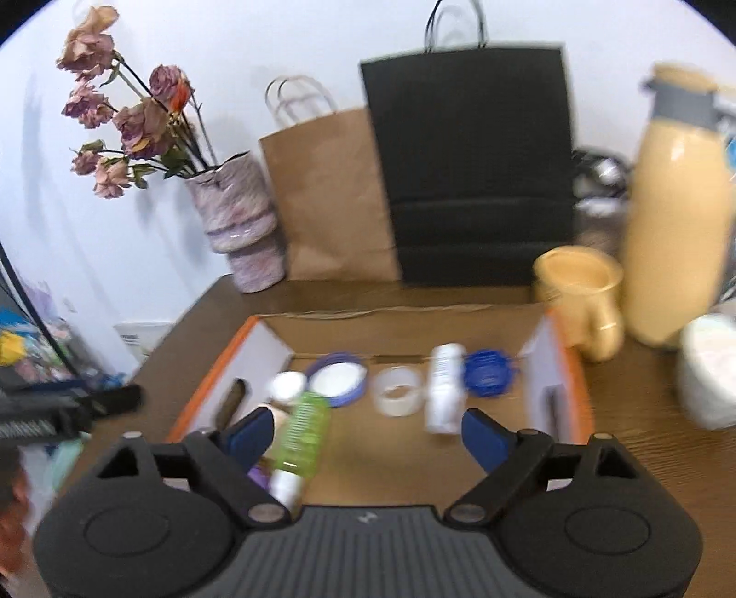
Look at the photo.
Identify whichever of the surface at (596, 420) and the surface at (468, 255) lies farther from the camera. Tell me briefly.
Farther: the surface at (468, 255)
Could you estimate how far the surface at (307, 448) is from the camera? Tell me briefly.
11.3 inches from the camera.
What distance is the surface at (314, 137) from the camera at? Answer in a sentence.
It's roughly 17.5 inches from the lens.
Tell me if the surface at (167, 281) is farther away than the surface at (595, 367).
Yes.
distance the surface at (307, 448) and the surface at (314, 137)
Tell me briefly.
About 16.6 inches, straight-line.
